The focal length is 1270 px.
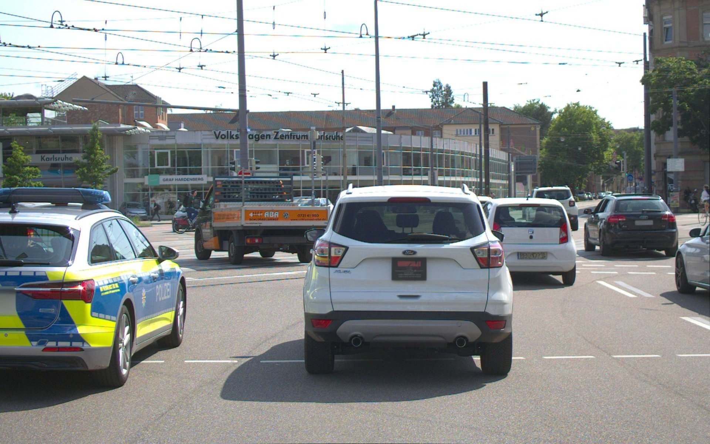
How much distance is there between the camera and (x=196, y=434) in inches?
328

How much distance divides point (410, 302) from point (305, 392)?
113 centimetres

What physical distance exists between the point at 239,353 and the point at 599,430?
499cm

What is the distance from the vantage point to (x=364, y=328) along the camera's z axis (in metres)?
10.1

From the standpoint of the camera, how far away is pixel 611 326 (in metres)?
15.6

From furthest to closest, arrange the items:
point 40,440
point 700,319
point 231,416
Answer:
1. point 700,319
2. point 231,416
3. point 40,440

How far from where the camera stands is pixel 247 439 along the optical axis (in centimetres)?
811

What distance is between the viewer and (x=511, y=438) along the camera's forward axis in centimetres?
821

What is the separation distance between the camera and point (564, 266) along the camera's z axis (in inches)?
827

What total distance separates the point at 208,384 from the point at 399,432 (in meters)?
2.64

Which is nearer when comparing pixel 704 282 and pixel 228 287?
pixel 704 282

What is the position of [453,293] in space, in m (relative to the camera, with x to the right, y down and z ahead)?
(0.81, 0.60, 10.13)

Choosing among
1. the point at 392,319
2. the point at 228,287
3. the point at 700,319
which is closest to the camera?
the point at 392,319

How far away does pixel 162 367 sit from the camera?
1156 centimetres

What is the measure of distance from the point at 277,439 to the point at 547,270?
13424 millimetres

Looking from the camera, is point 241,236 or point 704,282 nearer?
point 704,282

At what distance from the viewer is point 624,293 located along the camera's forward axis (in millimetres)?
20317

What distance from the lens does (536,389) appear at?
1041 centimetres

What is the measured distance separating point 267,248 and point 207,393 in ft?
60.3

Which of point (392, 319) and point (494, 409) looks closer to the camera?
point (494, 409)

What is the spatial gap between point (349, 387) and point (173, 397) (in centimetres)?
167

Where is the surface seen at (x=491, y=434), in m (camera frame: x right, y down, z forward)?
(0.91, 1.42, 8.36)

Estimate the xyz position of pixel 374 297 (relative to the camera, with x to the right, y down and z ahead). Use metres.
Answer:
(0.17, 0.64, 10.14)
